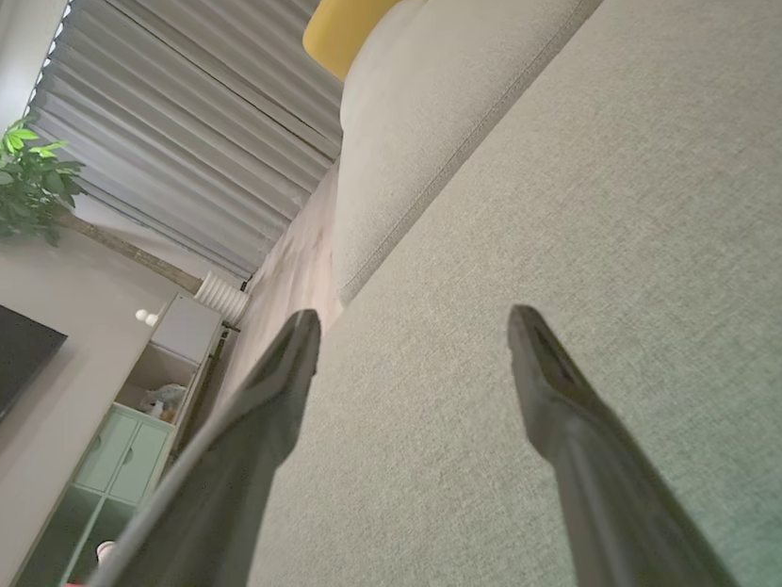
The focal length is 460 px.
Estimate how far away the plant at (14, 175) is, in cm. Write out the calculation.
Actual size ≈ 72.9 cm
Opposite edges: (12, 123), (18, 237)
Apparent size = √((18 - 12)² + (237 - 123)²) = 114 px
Depth = focal length · actual size / apparent size = 460 · 72.9 / 114 = 294.2 cm
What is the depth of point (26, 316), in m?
2.547
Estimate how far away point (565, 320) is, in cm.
20.3
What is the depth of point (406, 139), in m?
0.672
